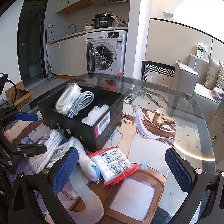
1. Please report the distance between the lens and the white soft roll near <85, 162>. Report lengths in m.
From the lens, the white soft roll near <85, 162> is about 0.141 metres away.
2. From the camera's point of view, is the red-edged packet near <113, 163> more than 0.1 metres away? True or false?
true
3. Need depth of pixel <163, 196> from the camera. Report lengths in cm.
Pixel <163, 196> lies at roughly 11.4 centimetres from the camera.
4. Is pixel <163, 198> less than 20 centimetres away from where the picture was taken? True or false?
true
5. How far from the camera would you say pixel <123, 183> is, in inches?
The estimated depth of pixel <123, 183> from the camera is 5.6 inches.
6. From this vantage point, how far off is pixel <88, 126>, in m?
Measured from the camera, pixel <88, 126> is 0.149 metres away.
